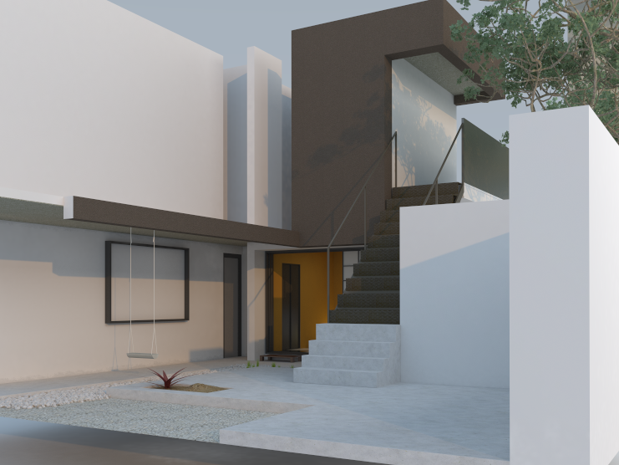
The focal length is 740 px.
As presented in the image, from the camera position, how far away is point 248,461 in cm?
806

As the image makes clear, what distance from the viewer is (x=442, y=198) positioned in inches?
456

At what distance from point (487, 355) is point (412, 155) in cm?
517

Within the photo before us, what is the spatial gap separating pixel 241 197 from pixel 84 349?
5.03 meters

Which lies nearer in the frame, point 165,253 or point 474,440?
point 474,440

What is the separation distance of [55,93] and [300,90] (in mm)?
4185

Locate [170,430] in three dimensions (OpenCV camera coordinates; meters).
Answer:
(-1.24, 1.76, 6.42)

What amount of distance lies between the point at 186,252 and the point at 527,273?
29.6 feet

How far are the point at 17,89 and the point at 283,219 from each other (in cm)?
708

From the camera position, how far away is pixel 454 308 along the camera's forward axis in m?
9.13

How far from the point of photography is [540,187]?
15.7 ft

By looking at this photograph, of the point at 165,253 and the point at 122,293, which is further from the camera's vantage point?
the point at 165,253

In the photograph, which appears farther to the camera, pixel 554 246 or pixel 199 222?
pixel 199 222

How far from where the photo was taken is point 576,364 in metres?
4.58

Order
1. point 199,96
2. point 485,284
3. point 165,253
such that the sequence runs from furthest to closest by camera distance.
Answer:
1. point 199,96
2. point 165,253
3. point 485,284

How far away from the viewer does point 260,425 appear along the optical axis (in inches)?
238

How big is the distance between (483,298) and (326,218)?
4.15 meters

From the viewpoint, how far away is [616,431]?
18.1ft

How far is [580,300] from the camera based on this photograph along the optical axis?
15.1ft

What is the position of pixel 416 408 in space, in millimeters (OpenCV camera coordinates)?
(1035, 1697, 7045)

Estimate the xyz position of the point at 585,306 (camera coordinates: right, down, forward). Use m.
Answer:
(1.70, 0.46, 4.58)

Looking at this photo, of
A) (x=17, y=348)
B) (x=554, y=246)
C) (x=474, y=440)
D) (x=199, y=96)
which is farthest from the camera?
(x=199, y=96)

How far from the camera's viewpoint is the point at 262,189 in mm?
13941
